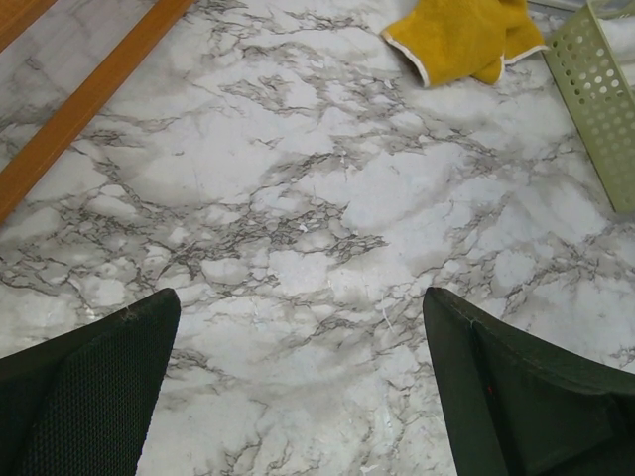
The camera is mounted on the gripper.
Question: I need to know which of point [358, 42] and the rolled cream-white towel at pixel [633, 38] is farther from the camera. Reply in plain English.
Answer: Out of point [358, 42] and the rolled cream-white towel at pixel [633, 38], the one further from the camera is the rolled cream-white towel at pixel [633, 38].

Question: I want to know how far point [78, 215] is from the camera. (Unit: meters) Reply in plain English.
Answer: From where the picture was taken, point [78, 215] is about 0.331 meters away.

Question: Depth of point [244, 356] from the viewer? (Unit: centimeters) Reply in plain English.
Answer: The distance between the lens and point [244, 356] is 35.6 centimeters.

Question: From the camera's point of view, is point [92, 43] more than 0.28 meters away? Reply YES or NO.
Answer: YES

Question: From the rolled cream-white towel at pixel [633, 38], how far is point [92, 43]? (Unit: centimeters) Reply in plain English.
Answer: The real-world distance between the rolled cream-white towel at pixel [633, 38] and point [92, 43] is approximately 67.2 centimeters.

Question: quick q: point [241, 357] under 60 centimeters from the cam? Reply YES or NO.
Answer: YES

